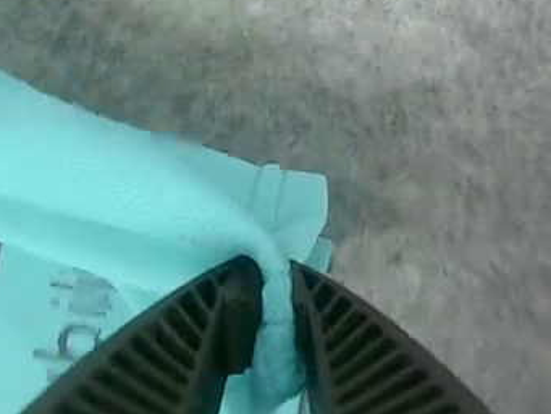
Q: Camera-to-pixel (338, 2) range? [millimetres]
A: 243 millimeters
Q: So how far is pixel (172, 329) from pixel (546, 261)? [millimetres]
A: 170 millimeters
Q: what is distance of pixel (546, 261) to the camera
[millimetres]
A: 246 millimeters
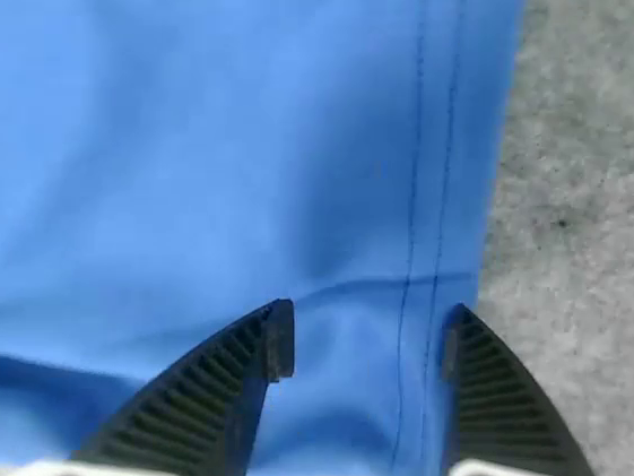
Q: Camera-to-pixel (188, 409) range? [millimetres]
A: 90 millimeters
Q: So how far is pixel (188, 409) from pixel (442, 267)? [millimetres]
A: 68 millimeters
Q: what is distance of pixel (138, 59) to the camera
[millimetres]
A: 110 millimeters
